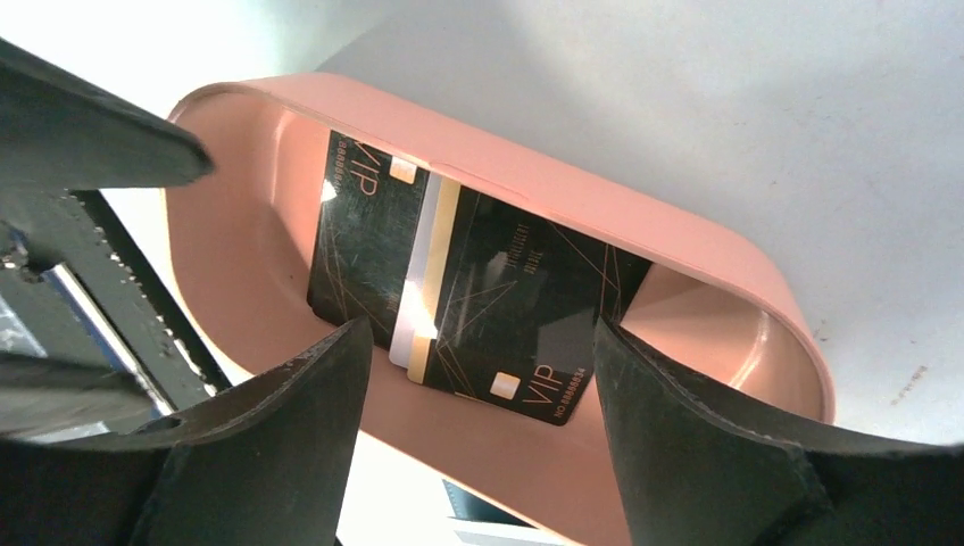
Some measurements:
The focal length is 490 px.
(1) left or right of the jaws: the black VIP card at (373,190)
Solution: For the black VIP card at (373,190), it's left.
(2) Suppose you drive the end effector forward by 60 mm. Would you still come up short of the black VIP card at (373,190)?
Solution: No.
